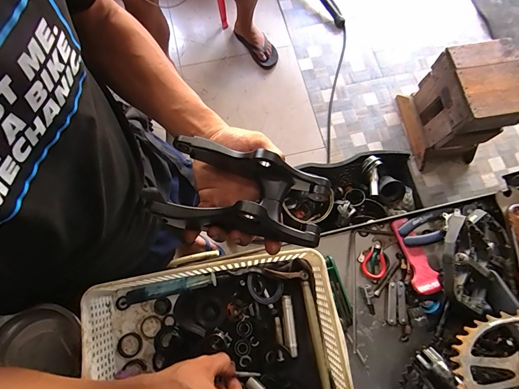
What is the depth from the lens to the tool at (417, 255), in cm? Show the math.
Edges: (403, 218), (430, 295)
Real size parallel to the image plane ≈ 12.9 cm
Apparent size = √((430 − 403)² + (295 − 218)²) = 82 px
Focal length ≈ 310 px
Distance = focal length × real size ÷ apparent size = 310 × 12.9 ÷ 82 = 48.8 cm
